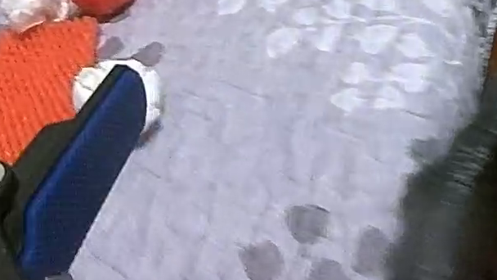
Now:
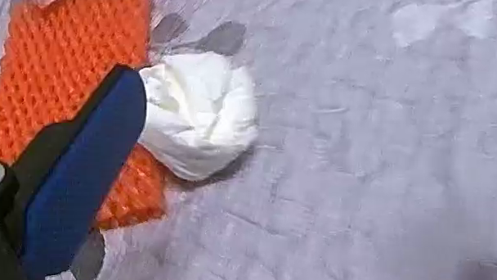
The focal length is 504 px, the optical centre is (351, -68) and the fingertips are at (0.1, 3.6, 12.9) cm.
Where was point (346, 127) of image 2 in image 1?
[224, 113]
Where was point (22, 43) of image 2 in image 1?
[5, 60]
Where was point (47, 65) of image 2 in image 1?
[25, 77]
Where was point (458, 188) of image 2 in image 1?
[293, 155]
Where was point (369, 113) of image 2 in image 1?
[241, 104]
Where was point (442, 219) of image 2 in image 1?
[280, 175]
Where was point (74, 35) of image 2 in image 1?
[43, 54]
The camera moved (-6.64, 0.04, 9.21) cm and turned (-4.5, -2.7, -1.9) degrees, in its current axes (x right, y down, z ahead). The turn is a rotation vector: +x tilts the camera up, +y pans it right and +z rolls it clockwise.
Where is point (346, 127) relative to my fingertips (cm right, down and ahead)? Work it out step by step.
In image 1: (224, 113)
Lens distortion: too large to triangulate
Estimated depth ≈ 20.9 cm
Right of the camera ≈ -0.2 cm
Down from the camera ≈ 8.5 cm
From the fingertips = (right, down, depth) - fingertips = (-0.2, 8.5, 20.9) - (0.1, 3.6, 12.9) = (-0.3, 4.9, 8.0) cm
Between the fingers? no
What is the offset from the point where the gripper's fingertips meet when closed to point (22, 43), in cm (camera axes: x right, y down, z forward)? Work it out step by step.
In image 1: (5, 60)
Lens distortion: too large to triangulate
Estimated depth ≈ 23.3 cm
Right of the camera ≈ -18.5 cm
Down from the camera ≈ 6.2 cm
From the fingertips = (right, down, depth) - fingertips = (-18.5, 6.2, 23.3) - (0.1, 3.6, 12.9) = (-18.6, 2.6, 10.4) cm
Between the fingers? no
